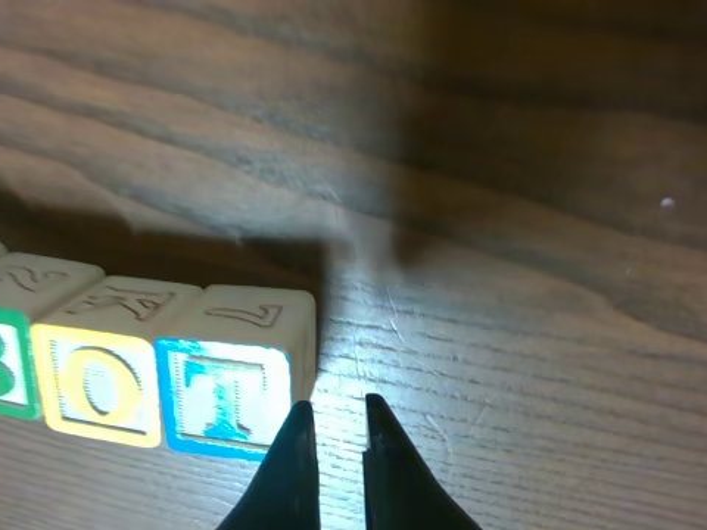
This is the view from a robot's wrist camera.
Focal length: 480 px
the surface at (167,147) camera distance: 12 cm
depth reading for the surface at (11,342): 10 cm
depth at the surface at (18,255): 13 cm
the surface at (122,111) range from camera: 11 cm
